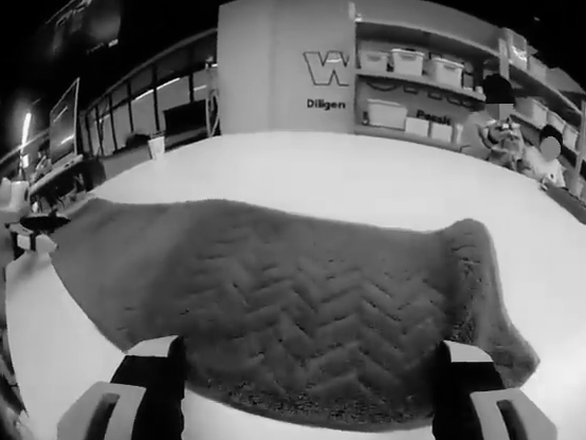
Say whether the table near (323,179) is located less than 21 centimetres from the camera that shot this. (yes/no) No
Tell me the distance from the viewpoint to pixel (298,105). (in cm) Approx. 244 centimetres
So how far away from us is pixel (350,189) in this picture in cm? Approx. 34 centimetres
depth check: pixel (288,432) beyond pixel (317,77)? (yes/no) No
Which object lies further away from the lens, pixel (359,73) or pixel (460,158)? Pixel (359,73)
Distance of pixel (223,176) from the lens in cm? Approx. 43 centimetres
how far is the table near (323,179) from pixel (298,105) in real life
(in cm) Approx. 244 centimetres
